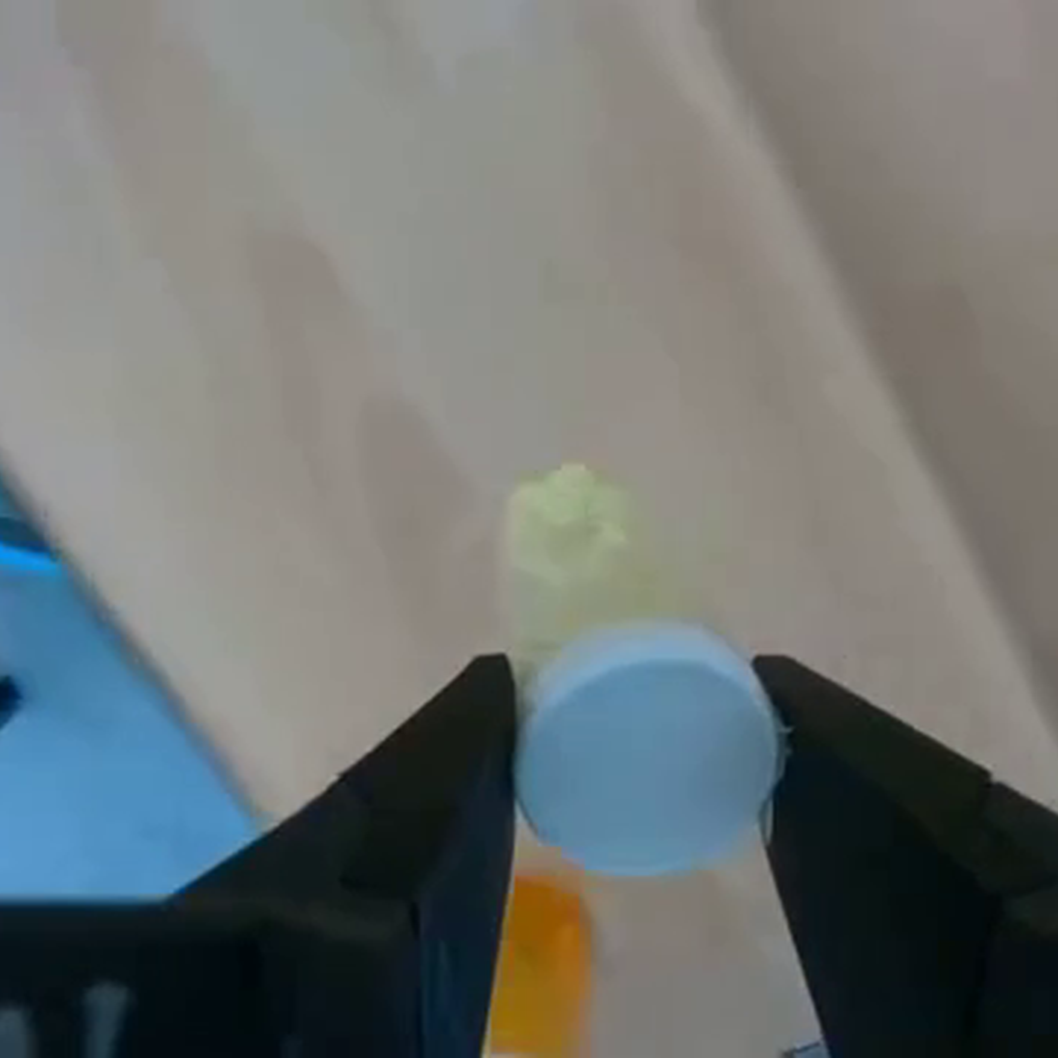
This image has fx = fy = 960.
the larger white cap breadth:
24 millimetres
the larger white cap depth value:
87 millimetres
